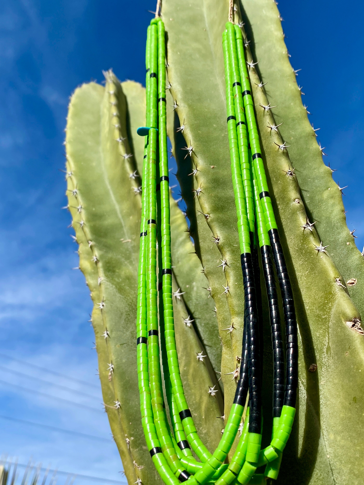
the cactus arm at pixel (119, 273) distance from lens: 41.7 centimeters.
